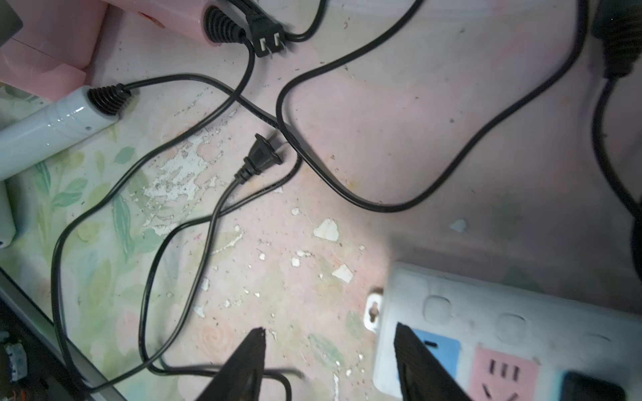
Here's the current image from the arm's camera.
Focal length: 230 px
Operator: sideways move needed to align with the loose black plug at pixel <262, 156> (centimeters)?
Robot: Left 5 cm.
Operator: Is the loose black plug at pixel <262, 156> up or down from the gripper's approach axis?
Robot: Up.
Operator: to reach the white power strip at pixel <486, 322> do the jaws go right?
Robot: Yes.
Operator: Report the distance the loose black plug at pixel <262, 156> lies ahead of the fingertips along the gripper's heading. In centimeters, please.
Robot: 12 cm.
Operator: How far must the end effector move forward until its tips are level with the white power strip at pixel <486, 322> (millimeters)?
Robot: 31 mm.
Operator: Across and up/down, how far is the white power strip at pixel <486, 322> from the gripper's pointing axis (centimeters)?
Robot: Right 10 cm and down 3 cm.
